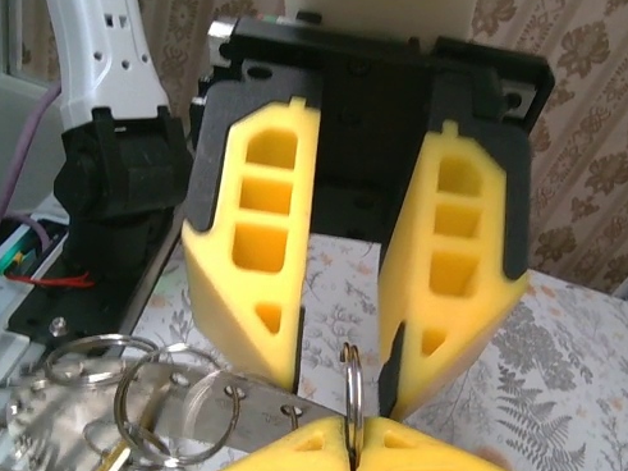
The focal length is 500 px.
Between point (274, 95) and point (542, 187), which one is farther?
point (542, 187)

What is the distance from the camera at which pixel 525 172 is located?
0.380 feet

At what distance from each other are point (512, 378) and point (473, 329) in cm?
47.0

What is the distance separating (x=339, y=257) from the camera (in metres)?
0.590

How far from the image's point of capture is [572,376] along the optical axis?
1.805 feet

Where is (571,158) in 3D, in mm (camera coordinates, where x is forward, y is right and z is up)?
(714, 379, 114)

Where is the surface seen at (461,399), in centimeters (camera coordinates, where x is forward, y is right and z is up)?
(46.5, 14.1, -15.8)

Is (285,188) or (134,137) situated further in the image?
(134,137)

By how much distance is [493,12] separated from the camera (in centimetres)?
61.4

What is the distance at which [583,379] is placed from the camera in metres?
0.553

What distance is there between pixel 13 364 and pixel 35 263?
0.364ft

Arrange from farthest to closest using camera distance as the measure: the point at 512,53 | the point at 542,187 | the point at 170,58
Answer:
the point at 542,187, the point at 170,58, the point at 512,53

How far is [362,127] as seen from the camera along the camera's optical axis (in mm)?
142

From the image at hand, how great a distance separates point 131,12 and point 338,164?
29.3 cm

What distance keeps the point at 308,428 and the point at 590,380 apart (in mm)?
587

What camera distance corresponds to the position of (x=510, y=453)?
43.0 centimetres

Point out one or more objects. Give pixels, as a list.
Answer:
- keyring [351, 384]
- flat grey metal plate [209, 402]

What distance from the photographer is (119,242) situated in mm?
409
